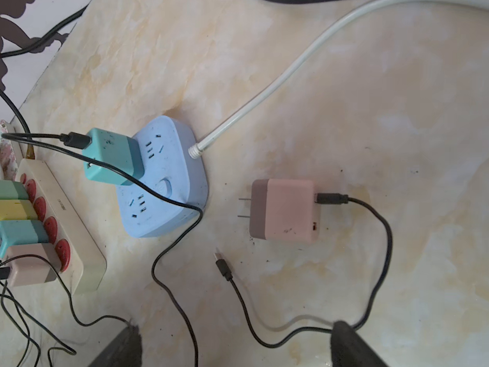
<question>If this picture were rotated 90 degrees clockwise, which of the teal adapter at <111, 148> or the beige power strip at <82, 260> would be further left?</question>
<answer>the beige power strip</answer>
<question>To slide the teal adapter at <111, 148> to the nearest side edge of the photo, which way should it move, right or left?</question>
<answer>left</answer>
